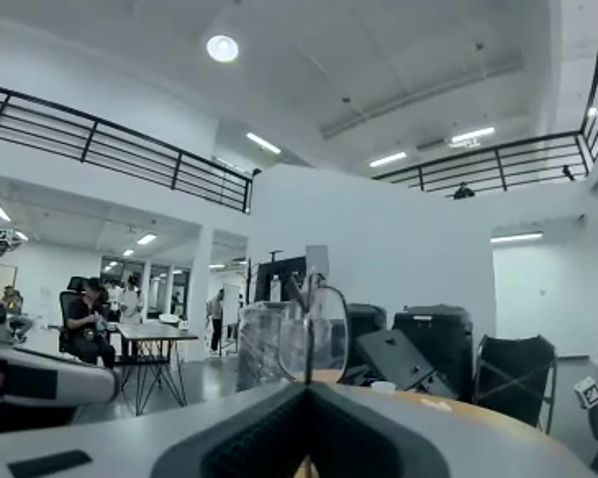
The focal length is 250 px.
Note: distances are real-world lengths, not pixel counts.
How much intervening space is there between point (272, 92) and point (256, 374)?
245.94 inches

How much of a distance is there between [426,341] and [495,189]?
132.91 inches

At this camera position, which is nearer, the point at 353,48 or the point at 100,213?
the point at 100,213

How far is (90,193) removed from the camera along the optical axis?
3161 millimetres

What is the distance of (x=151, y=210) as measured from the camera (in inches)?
151.20

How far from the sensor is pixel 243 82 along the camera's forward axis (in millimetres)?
5247

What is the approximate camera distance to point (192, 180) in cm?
451.8

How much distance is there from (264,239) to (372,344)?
3248 mm

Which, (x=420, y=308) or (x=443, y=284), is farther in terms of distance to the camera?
(x=443, y=284)

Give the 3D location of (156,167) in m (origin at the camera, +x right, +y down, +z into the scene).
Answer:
(-2.517, -1.300, 4.031)

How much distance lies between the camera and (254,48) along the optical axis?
179.78 inches

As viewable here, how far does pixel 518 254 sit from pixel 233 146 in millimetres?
6628

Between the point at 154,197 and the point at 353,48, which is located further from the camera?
the point at 353,48

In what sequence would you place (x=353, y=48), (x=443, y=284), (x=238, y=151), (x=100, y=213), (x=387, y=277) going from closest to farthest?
1. (x=443, y=284)
2. (x=387, y=277)
3. (x=100, y=213)
4. (x=353, y=48)
5. (x=238, y=151)

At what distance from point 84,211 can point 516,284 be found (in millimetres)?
7788

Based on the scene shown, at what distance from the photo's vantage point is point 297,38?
14.556 ft

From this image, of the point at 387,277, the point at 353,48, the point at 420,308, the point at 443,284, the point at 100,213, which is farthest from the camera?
the point at 353,48

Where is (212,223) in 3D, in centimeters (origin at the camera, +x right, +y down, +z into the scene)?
(-166.4, -31.5, 462.9)

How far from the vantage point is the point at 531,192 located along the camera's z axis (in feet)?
9.163

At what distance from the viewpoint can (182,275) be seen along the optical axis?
5441mm

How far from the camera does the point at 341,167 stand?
771.2cm

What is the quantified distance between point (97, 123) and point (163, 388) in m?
4.158

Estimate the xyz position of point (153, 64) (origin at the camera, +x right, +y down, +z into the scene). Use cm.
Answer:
(-286.8, -350.8, 403.5)
